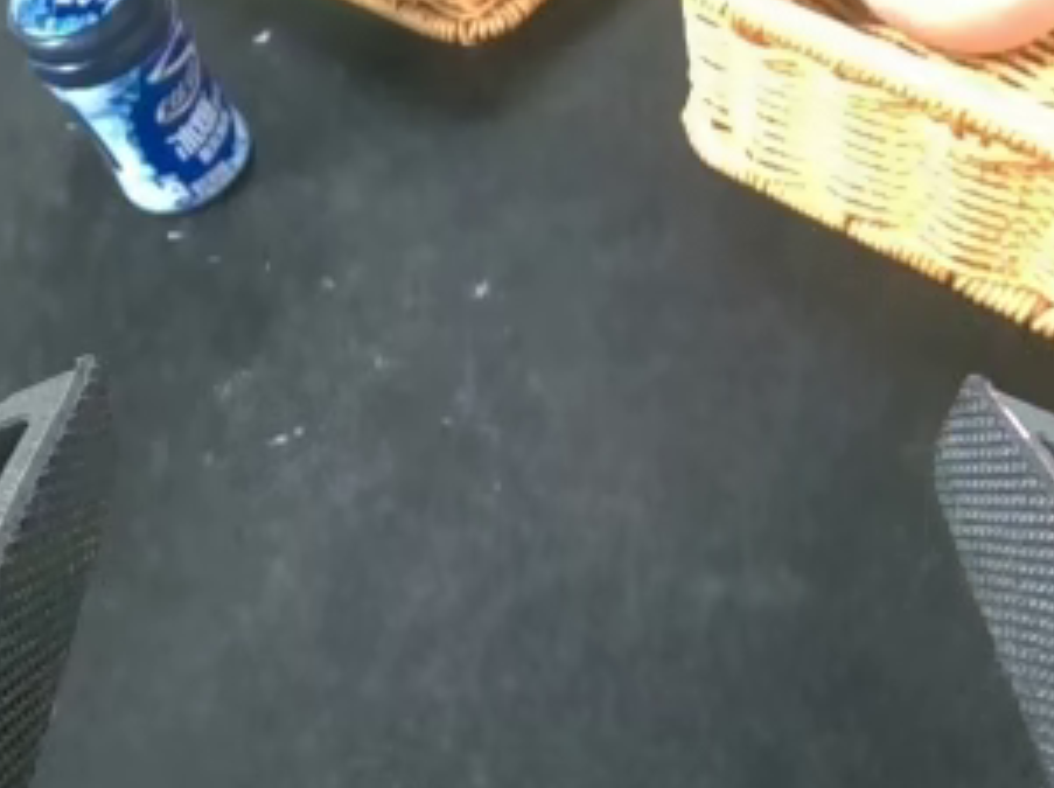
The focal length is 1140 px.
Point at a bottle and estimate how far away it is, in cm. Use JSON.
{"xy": [103, 33], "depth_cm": 33.5}
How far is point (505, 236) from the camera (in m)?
0.353
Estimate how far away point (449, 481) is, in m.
0.318
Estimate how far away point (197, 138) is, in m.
0.378
